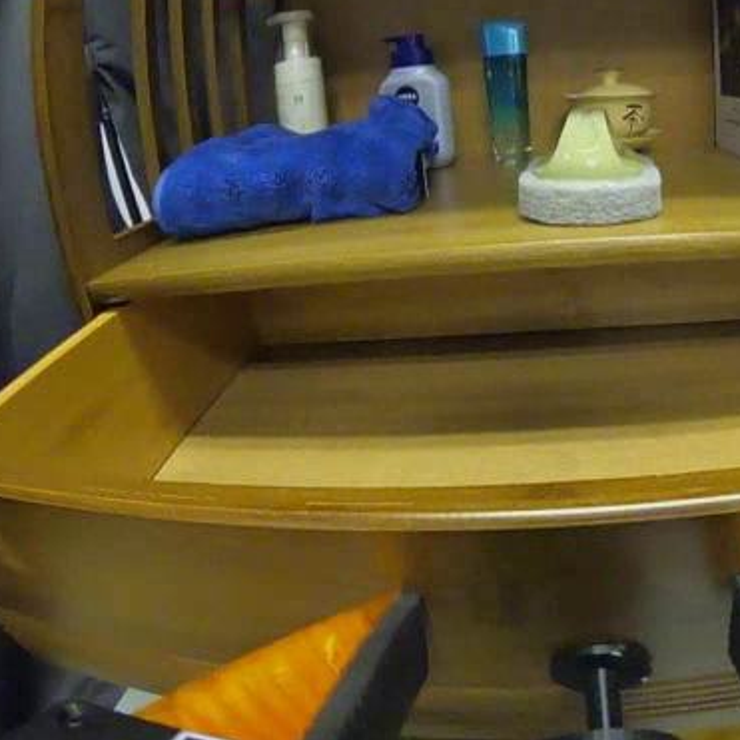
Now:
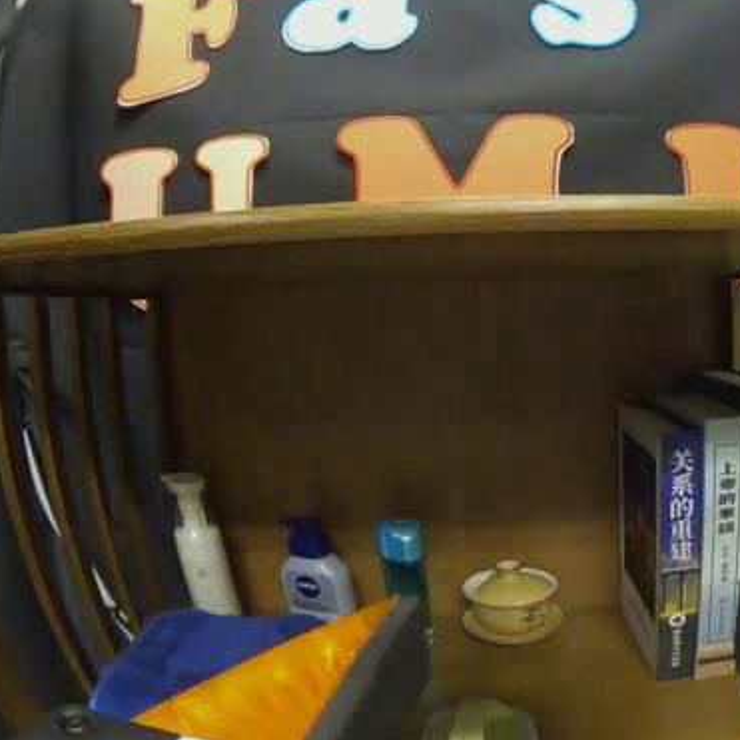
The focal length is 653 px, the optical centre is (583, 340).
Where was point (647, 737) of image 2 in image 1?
out of view
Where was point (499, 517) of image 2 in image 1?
[596, 45]
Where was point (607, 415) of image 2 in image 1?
out of view
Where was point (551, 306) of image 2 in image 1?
out of view
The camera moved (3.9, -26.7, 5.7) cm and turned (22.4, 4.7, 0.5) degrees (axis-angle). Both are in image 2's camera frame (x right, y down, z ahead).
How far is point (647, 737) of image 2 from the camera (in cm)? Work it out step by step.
In image 1: out of view, so can't triangulate
Depth by eye ~ 37.4 cm
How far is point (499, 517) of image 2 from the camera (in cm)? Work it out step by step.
In image 1: (596, 45)
Lens distortion: too large to triangulate
Depth by eye ~ 58.7 cm
